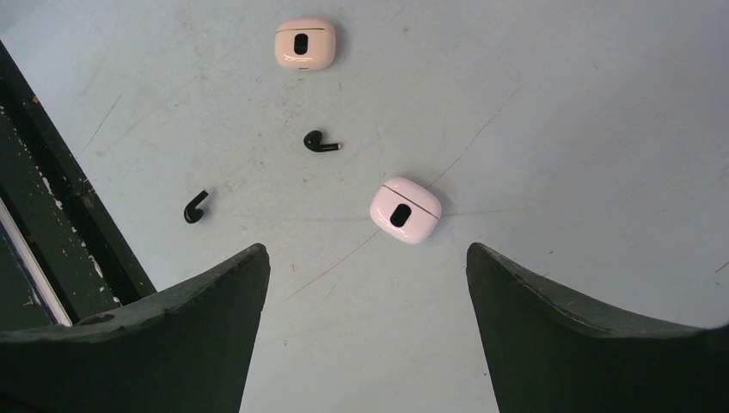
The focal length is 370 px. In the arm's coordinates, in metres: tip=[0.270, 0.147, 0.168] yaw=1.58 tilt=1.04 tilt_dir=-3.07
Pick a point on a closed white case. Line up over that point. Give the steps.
Closed white case: pixel (406, 209)
Spot straight below the gripper: (391, 257)
Error right in the image ~ 0.014 m
Error up in the image ~ 0.036 m
Image right, in the arm's axes = (cos(yaw), sin(yaw)) = (cos(1.58), sin(1.58)) = (-0.009, 1.000)
Image up, in the arm's axes = (-sin(yaw), cos(yaw)) = (-1.000, -0.009)
Move = error right * image right + error up * image up = 0.014 * (-0.009, 1.000) + 0.036 * (-1.000, -0.009) = (-0.036, 0.014) m
Goal = tip + move = (0.270, 0.147) + (-0.036, 0.014) = (0.234, 0.161) m
Length of the move = sqrt((-0.036)**2 + 0.014**2) = 0.039 m
Lined up before the move (within 0.02 m)? 0.039 >= 0.02, so no
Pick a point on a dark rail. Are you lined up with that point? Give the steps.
Dark rail: pixel (60, 189)
Spot straight below the gripper: (391, 257)
Error right in the image ~ -0.320 m
Error up in the image ~ 0.069 m
Image right, in the arm's axes = (cos(yaw), sin(yaw)) = (cos(1.58), sin(1.58)) = (-0.009, 1.000)
Image up, in the arm's axes = (-sin(yaw), cos(yaw)) = (-1.000, -0.009)
Move = error right * image right + error up * image up = -0.320 * (-0.009, 1.000) + 0.069 * (-1.000, -0.009) = (-0.066, -0.321) m
Goal = tip + move = (0.270, 0.147) + (-0.066, -0.321) = (0.204, -0.174) m
Length of the move = sqrt((-0.066)**2 + (-0.321)**2) = 0.328 m
Lined up (within 0.02 m)? 0.328 >= 0.02, so no
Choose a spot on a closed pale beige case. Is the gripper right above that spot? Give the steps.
Closed pale beige case: pixel (304, 43)
Spot straight below the gripper: (391, 257)
Error right in the image ~ -0.068 m
Error up in the image ~ 0.182 m
Image right, in the arm's axes = (cos(yaw), sin(yaw)) = (cos(1.58), sin(1.58)) = (-0.009, 1.000)
Image up, in the arm's axes = (-sin(yaw), cos(yaw)) = (-1.000, -0.009)
Move = error right * image right + error up * image up = -0.068 * (-0.009, 1.000) + 0.182 * (-1.000, -0.009) = (-0.181, -0.070) m
Goal = tip + move = (0.270, 0.147) + (-0.181, -0.070) = (0.089, 0.077) m
Length of the move = sqrt((-0.181)**2 + (-0.070)**2) = 0.194 m
Lined up (within 0.02 m)? 0.194 >= 0.02, so no
